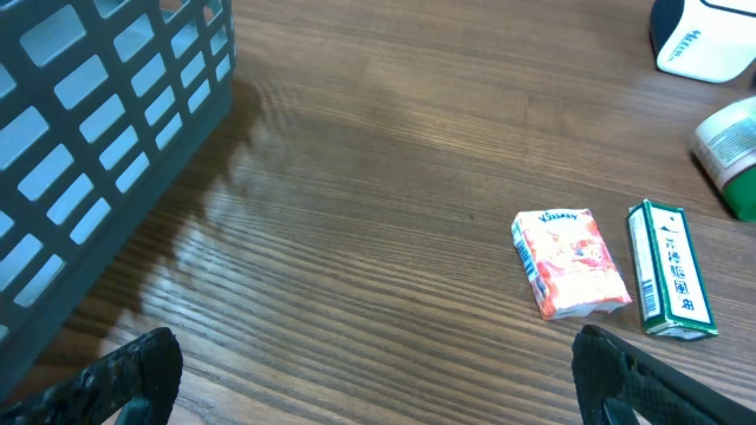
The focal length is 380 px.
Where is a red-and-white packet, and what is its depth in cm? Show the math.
Pixel: (568, 262)
Endpoints: (549, 211), (588, 313)
Apparent span = sqrt((588 - 549)^2 + (313 - 211)^2) = 109 px
True span ≈ 7.1 cm
Depth = focal length * true span / apparent span = 380 * 7.1 / 109 = 24.8 cm
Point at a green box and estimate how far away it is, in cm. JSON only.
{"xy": [669, 283], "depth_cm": 24.7}
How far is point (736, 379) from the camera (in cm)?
24.4
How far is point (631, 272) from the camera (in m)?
0.279
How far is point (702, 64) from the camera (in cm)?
40.1
